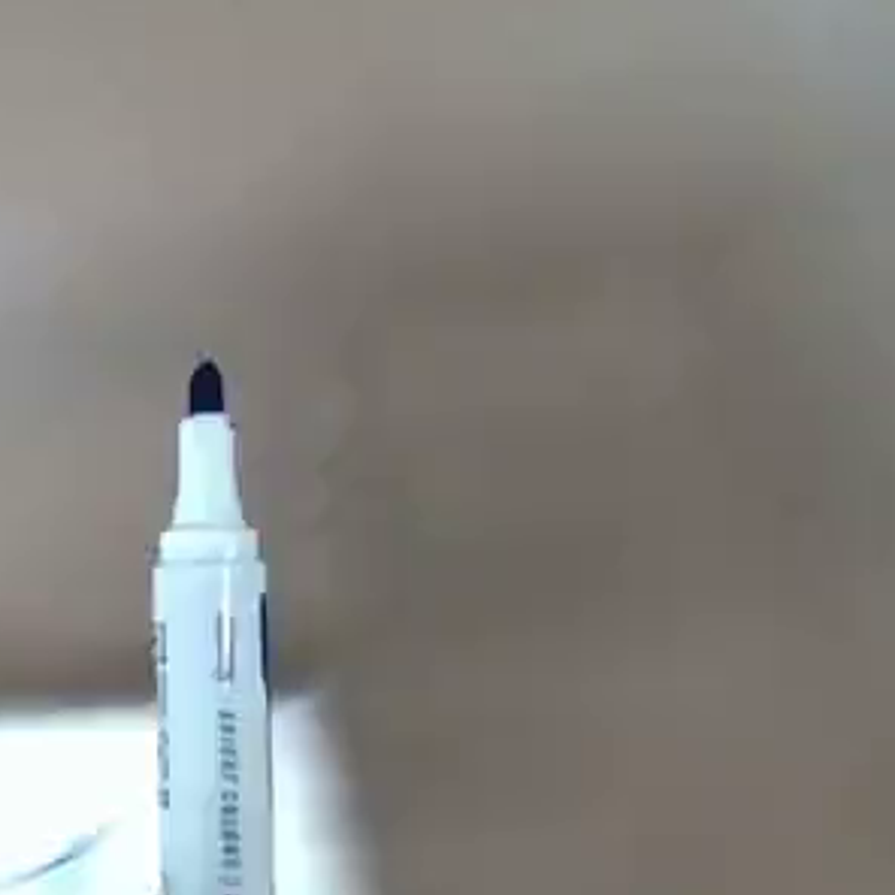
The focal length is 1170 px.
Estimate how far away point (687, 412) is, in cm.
22.2
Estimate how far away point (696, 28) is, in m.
0.195
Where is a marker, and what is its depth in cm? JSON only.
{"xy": [213, 681], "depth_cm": 13.9}
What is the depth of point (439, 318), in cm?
23.1
